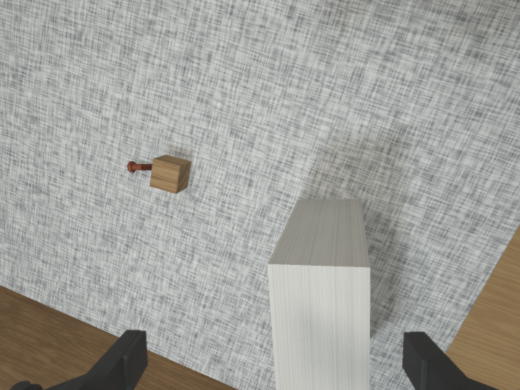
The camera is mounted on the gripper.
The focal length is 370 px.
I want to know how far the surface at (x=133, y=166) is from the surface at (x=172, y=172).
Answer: 0.07 m
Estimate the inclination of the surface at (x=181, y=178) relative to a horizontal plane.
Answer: 89 deg
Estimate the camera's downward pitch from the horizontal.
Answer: 70 deg
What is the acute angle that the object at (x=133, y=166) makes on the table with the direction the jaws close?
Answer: 1 deg
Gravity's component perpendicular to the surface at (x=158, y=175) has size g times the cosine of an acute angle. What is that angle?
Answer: 0 deg
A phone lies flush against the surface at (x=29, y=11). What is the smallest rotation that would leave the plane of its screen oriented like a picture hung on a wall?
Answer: 90 deg
